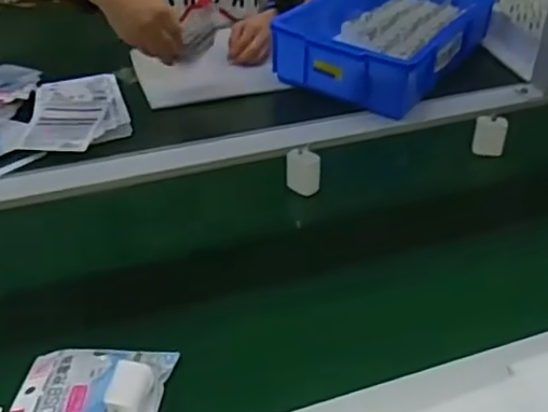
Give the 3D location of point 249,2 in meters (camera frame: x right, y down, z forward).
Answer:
(-0.045, -0.379, 1.221)

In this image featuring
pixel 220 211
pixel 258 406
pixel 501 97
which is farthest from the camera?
pixel 501 97

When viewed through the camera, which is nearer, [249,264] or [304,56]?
[249,264]

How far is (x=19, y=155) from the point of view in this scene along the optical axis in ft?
2.932

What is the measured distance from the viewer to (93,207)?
2.836 feet

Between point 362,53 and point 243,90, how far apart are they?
21.6 centimetres

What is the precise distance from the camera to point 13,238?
819 mm

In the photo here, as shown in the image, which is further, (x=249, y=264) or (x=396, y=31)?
(x=396, y=31)

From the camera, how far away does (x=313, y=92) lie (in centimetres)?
105.2

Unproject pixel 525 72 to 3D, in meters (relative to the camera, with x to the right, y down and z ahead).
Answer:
(0.419, -0.222, 1.074)

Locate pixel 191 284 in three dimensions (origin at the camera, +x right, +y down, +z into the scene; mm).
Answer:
(-109, 103, 877)

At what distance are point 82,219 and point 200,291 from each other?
0.585 ft

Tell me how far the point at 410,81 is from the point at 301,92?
20.2cm

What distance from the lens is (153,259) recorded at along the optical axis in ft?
2.889

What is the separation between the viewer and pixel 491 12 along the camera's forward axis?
1.138 meters

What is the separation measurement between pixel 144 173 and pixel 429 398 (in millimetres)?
478

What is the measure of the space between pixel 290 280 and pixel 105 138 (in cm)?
32.0

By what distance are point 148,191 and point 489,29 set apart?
66.7 centimetres

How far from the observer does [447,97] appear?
1013mm

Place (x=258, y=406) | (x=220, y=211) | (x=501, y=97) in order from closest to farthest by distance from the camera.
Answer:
(x=258, y=406) → (x=220, y=211) → (x=501, y=97)

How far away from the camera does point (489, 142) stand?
2.918 ft

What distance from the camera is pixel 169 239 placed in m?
0.889
